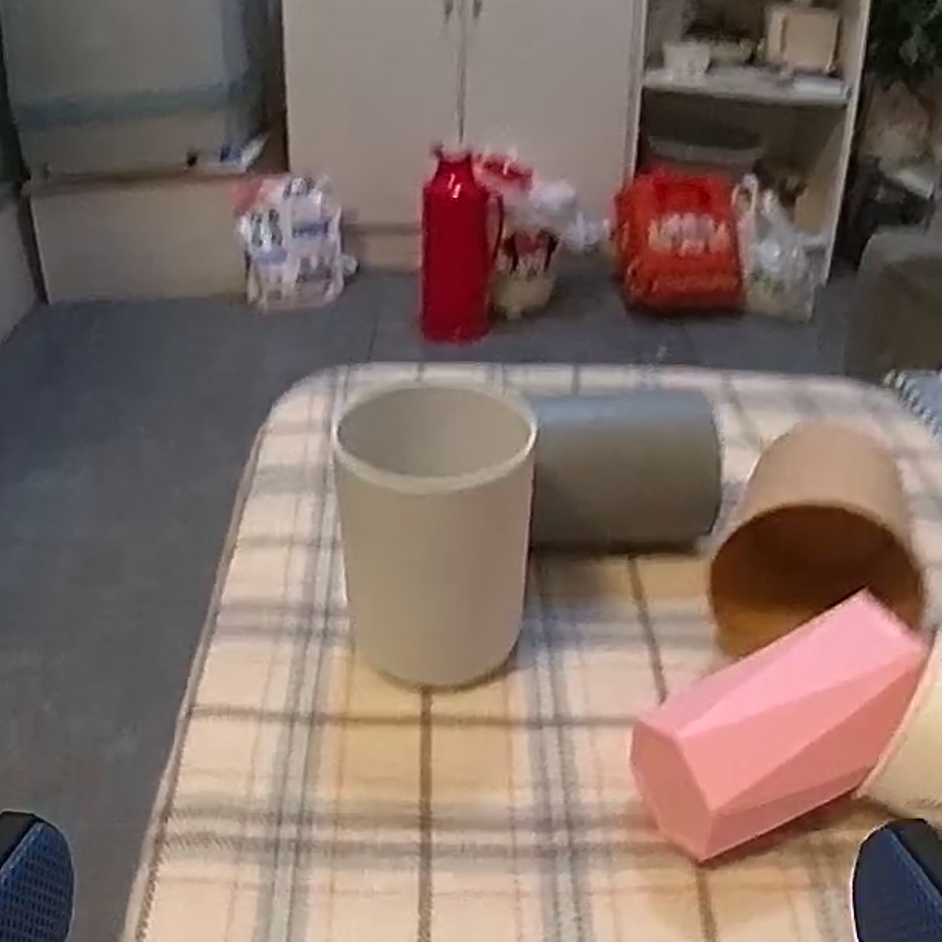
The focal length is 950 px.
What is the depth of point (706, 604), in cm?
41.3
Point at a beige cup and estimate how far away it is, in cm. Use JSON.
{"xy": [431, 593], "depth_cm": 33.9}
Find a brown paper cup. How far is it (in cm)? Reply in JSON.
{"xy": [825, 531], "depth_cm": 39.4}
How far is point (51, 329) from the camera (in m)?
1.824
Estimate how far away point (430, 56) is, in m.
1.699
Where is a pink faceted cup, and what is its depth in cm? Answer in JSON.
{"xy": [783, 734], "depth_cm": 28.9}
